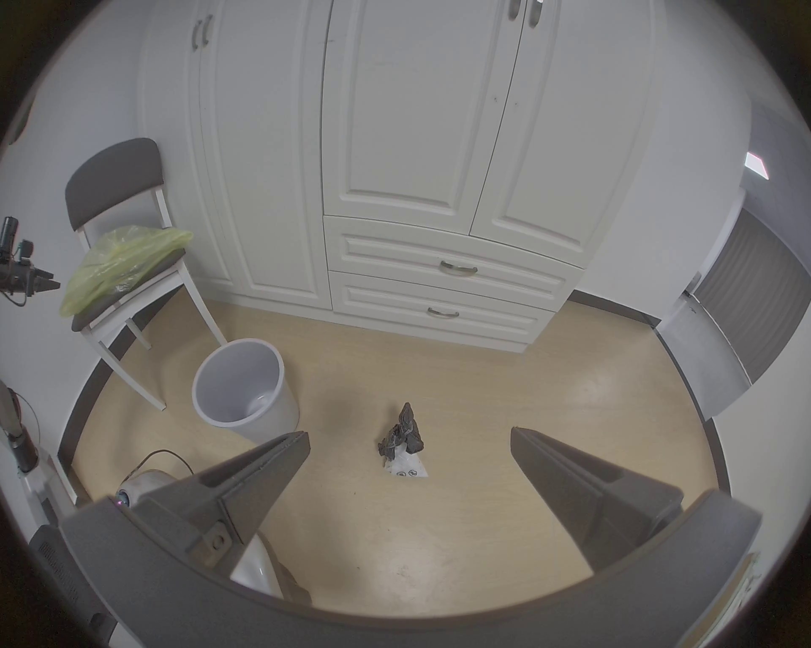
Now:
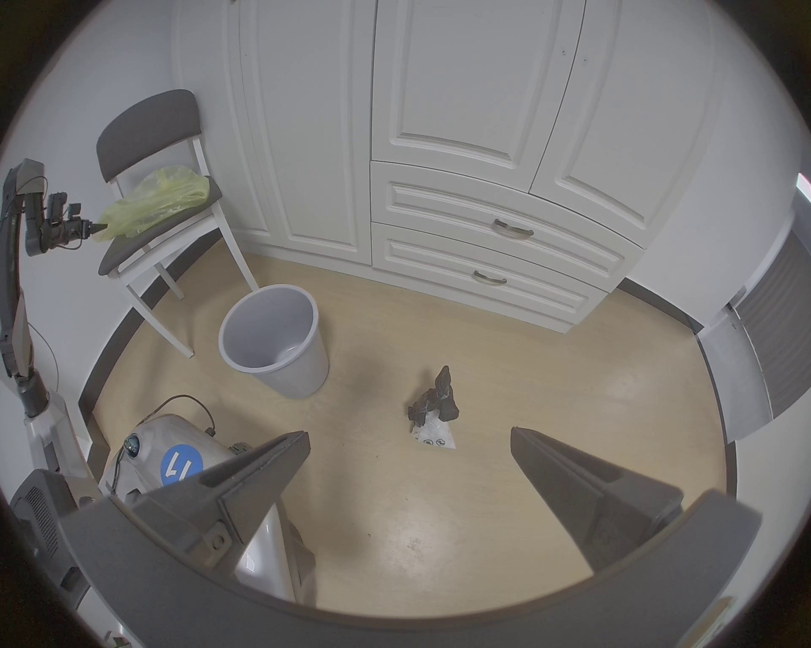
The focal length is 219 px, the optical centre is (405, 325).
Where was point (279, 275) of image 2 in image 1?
[244, 322]
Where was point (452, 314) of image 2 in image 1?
[412, 349]
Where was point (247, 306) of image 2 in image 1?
[216, 361]
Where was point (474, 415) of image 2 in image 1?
[442, 442]
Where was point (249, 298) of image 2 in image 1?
[217, 353]
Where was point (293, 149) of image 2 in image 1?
[251, 204]
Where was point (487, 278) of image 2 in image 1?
[441, 313]
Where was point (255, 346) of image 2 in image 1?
[226, 398]
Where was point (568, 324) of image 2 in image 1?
[523, 344]
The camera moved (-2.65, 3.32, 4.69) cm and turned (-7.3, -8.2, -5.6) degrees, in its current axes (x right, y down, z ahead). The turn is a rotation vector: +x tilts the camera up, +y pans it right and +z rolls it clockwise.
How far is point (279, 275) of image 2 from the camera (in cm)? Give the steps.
Same point in image 1: (244, 322)
Lens distortion: too large to triangulate
Depth by eye ≈ 83.0 cm
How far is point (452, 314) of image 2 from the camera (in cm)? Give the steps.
Same point in image 1: (412, 349)
Lens distortion: small
Corrected for the turn = (412, 349) rotated by (7.3, 8.2, 5.6) degrees = (443, 323)
Disparity in x = 443 - 452 = -9 px, too small to triangulate
Depth by eye ≈ 77.8 cm
